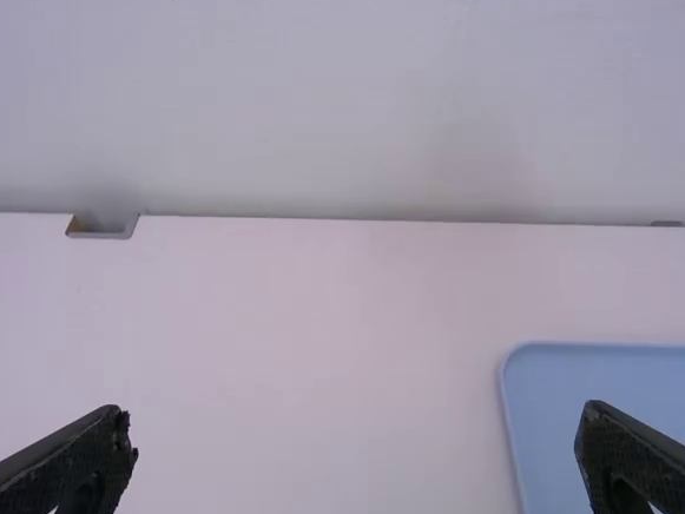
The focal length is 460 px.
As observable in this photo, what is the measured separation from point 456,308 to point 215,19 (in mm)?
295

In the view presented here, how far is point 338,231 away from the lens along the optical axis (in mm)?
451

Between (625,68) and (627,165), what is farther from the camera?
(627,165)

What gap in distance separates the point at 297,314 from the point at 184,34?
233 mm

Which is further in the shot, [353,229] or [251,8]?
[353,229]

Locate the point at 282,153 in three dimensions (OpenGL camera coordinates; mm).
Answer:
(-55, 95, -429)

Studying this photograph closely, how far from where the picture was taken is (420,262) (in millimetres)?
428

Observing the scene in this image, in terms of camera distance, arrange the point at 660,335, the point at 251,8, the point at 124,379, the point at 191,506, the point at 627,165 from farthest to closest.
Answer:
1. the point at 627,165
2. the point at 660,335
3. the point at 124,379
4. the point at 251,8
5. the point at 191,506

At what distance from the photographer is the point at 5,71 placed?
37.4 centimetres

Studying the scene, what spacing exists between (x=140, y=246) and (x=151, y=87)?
0.145 m

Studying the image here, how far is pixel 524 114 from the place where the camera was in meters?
0.389

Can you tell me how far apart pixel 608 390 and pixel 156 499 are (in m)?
0.336

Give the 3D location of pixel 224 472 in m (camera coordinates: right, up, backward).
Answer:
(-0.080, -0.146, -0.312)

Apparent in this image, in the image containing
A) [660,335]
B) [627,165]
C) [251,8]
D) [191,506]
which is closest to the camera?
[191,506]

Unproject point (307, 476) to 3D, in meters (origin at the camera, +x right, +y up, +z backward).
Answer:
(-0.024, -0.149, -0.311)

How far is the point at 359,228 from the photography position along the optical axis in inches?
17.88

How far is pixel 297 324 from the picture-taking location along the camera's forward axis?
385 mm

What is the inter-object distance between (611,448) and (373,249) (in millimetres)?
359

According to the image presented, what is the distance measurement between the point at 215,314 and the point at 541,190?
331mm

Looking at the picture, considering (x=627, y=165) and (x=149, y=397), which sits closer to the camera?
(x=149, y=397)

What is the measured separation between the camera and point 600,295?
0.406 meters

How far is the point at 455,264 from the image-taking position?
426 millimetres

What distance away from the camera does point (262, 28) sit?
341 millimetres
